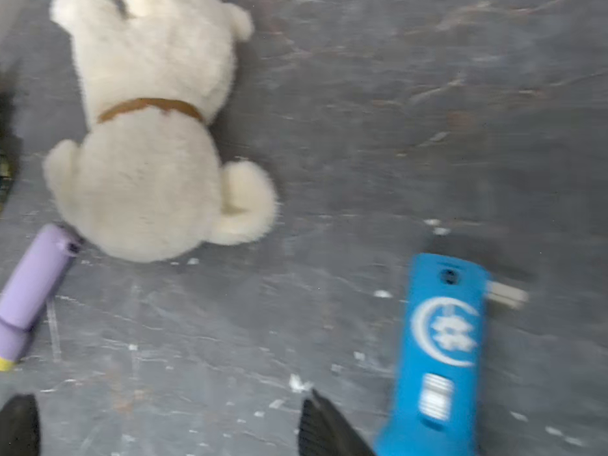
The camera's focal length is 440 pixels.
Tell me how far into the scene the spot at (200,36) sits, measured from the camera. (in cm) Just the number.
32.1

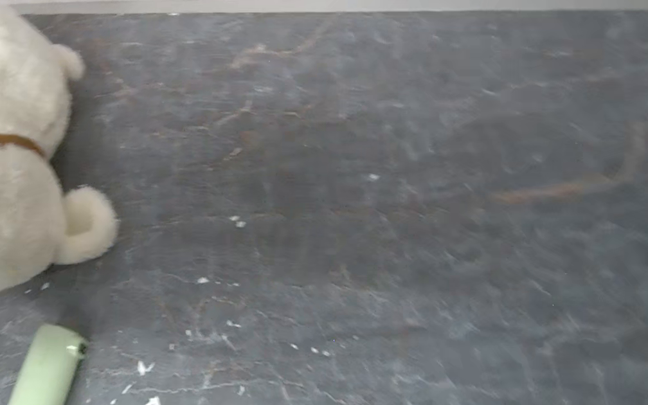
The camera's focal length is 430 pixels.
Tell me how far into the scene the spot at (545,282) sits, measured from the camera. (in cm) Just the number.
32.7

